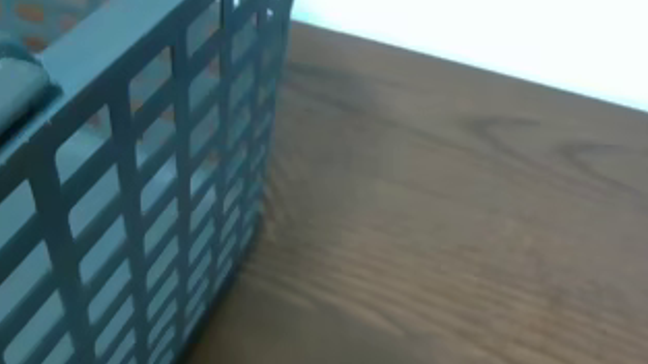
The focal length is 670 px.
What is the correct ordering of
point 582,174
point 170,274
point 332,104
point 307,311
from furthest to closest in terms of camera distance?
point 332,104, point 582,174, point 307,311, point 170,274

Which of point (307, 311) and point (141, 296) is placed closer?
point (141, 296)

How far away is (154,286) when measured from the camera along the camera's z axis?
282 millimetres

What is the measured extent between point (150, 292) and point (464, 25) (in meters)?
0.470

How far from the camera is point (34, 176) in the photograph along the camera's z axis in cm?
16.9

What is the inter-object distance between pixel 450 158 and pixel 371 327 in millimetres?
190

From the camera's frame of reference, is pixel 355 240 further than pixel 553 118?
No

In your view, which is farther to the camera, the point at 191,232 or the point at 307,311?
the point at 307,311

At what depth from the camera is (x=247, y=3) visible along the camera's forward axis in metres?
0.268

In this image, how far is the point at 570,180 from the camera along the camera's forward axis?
1.828ft

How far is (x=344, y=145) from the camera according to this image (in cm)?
56.5

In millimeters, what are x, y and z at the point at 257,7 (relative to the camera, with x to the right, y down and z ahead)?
(-26, -70, 281)

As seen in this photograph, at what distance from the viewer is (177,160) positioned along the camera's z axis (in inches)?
10.13

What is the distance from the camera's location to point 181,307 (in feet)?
1.105

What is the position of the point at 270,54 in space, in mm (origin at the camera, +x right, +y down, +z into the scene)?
(-25, -58, 322)

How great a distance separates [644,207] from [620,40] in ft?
0.546

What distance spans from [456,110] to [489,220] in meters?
0.138

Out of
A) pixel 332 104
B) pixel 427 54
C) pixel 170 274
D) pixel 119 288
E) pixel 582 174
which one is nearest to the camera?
pixel 119 288

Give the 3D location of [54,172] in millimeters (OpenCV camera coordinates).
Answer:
(-70, -2, 179)

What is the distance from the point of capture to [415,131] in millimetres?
587

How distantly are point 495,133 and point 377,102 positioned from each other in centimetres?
10.8

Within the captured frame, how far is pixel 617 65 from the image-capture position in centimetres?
63.0

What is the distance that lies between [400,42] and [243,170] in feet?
1.250
